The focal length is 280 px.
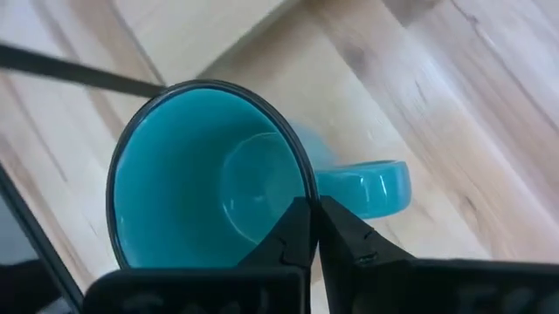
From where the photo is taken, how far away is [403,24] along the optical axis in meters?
0.191

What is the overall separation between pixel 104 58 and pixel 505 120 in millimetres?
314

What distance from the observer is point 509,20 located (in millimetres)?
177

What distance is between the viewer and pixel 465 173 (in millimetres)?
189

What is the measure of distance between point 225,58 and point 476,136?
0.562 ft

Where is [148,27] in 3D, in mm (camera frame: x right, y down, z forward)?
(-86, -85, 183)

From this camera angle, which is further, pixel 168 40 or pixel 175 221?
pixel 168 40

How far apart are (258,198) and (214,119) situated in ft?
0.174

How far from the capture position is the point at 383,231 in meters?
0.204

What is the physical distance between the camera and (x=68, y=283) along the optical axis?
10.75 inches

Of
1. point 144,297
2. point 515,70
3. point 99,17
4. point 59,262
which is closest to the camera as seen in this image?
point 144,297

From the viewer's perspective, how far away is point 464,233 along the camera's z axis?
192 millimetres

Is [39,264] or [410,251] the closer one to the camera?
[410,251]

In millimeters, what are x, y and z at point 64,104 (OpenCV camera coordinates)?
(-201, -51, 262)

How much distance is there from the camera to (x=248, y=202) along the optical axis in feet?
0.541

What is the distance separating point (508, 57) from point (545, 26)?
0.025 metres

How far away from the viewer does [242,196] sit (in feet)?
0.544

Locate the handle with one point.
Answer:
(371, 188)
